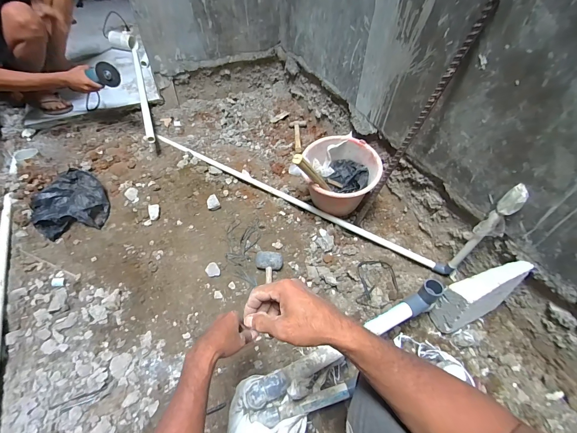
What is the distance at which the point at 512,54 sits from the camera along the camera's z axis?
0.629m

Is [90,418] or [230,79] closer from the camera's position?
[90,418]

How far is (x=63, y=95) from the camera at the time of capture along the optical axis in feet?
4.436

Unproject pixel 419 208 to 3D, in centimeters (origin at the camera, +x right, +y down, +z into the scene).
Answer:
(48.2, -3.0, 103.6)

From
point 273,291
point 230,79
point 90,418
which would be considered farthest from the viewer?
point 230,79

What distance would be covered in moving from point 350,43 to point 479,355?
1133 millimetres

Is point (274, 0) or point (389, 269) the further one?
point (274, 0)

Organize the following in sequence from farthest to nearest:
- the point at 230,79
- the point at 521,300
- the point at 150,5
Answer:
the point at 230,79 → the point at 150,5 → the point at 521,300

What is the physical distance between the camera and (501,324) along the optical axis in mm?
870

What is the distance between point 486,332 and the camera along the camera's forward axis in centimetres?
85.7

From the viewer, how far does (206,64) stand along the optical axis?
145.9 centimetres

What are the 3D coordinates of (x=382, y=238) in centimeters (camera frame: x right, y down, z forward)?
(34.6, 8.3, 103.2)

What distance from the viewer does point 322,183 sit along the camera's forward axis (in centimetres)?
95.4

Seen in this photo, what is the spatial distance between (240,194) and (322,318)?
908 mm

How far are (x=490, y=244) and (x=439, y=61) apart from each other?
1.793ft

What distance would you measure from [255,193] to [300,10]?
0.873 metres

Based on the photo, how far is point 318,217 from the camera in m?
1.117

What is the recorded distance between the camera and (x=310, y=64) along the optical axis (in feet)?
4.493

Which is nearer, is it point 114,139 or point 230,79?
point 114,139

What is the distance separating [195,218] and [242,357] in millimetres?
557

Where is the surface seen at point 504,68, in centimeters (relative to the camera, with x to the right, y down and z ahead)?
(50.0, -34.2, 65.1)

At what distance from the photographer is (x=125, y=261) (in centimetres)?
96.6

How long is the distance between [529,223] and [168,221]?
1148mm
